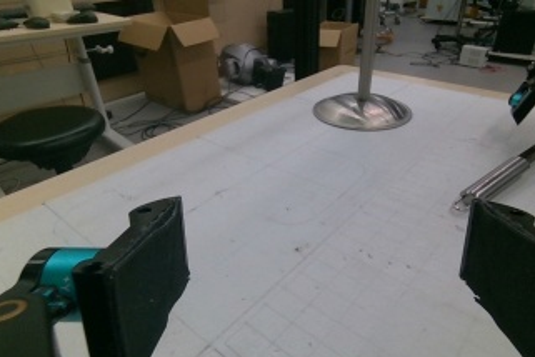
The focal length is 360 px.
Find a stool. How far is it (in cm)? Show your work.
Position in the image: (45, 137)
Edge pixels: (0, 122), (90, 144)
Span in pixels = sqrt((90 - 0)^2 + (144 - 122)^2) = 93 px
Physical span ≈ 28.1 cm
Depth = focal length * physical span / span in pixels = 360 * 28.1 / 93 = 108.8 cm
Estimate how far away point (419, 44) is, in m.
3.743
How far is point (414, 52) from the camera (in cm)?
358.3
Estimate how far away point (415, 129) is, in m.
0.506
